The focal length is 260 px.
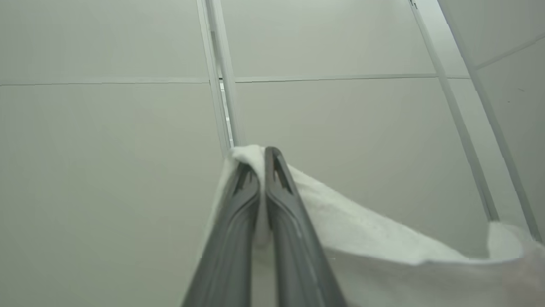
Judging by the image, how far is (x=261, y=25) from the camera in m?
0.86

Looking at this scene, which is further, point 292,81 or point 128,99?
point 292,81

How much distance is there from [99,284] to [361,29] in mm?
1171

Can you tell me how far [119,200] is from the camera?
2.075ft

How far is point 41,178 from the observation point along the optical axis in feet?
1.91

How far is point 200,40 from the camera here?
0.82 metres

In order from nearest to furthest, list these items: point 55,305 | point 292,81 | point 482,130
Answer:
point 55,305 < point 292,81 < point 482,130

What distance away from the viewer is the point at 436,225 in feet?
2.96

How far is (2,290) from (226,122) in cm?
63.5

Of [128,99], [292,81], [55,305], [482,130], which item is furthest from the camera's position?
[482,130]

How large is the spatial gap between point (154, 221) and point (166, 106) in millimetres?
319

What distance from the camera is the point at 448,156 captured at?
98.0 cm

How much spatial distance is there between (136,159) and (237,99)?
334 mm

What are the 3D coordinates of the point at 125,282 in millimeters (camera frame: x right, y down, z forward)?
(-340, 299, 597)

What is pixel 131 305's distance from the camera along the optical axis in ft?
1.94

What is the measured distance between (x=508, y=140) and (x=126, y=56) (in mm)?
1356

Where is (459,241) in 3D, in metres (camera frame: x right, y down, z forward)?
(0.640, 0.300, 0.882)

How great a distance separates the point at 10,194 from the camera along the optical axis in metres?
0.55

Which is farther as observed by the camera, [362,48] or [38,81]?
[362,48]

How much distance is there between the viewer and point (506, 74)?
3.164 ft

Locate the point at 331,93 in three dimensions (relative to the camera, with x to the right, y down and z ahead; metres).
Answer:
(0.210, -0.215, 0.893)

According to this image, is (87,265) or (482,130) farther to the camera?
(482,130)

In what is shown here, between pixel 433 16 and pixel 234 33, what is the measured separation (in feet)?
3.08
